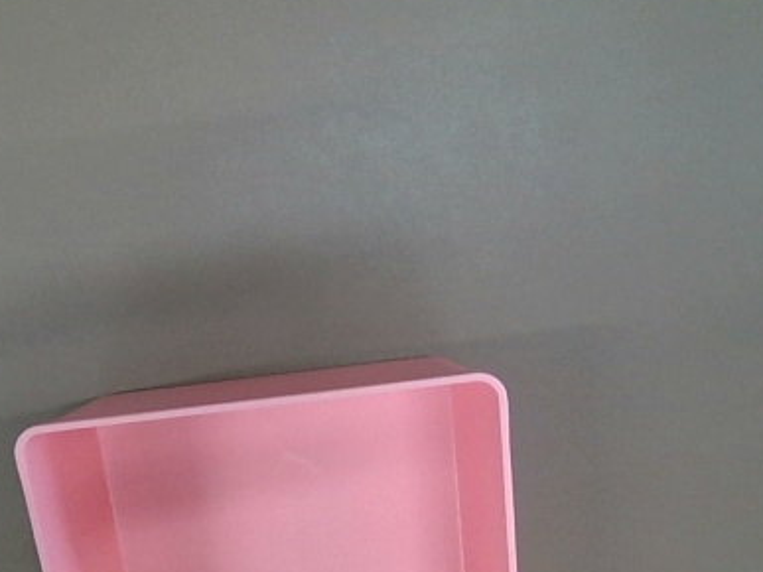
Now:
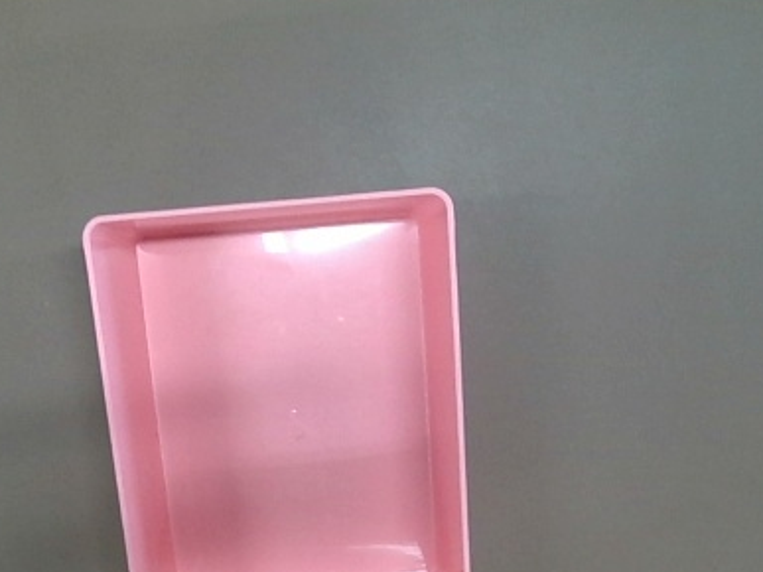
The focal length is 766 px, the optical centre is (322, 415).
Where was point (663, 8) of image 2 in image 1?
[762, 90]
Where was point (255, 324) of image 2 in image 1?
[247, 500]
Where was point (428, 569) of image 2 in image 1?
out of view
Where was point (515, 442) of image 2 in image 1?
out of view
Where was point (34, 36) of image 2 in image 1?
out of view
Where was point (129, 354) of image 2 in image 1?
[90, 563]
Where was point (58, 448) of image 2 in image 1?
out of view
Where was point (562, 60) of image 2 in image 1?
[631, 161]
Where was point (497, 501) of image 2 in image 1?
out of view
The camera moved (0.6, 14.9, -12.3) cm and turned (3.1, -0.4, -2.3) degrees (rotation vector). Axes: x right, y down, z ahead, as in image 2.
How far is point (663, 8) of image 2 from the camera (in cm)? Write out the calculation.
Match in image 1: (762, 90)
Lens distortion: small
Corrected for the turn = (762, 90) rotated by (-3.1, 0.4, 2.3) degrees = (772, 154)
Shift in y = 154 - 8 = 146 px
Pixels from centre = 154 - 415 = -261 px
Depth = (focal length * move down - pixels from centre * move ahead) / shift = (766 * 14.9 - (-261) * (-12.3)) / 146 = (11413.4 - 3210.3) / 146 = 8203.1 / 146 = 56.2 cm
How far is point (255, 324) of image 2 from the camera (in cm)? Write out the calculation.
Match in image 1: (247, 500)
Lens distortion: small
Corrected for the turn = (247, 500) rotated by (-3.1, 0.4, 2.3) degrees = (248, 539)
Shift in y = 539 - 324 = 215 px
Pixels from centre = 539 - 415 = 124 px
Depth = (focal length * move down - pixels from centre * move ahead) / shift = (766 * 14.9 - 124 * (-12.3)) / 215 = (11413.4 - (-1525.2)) / 215 = 12938.6 / 215 = 60.2 cm
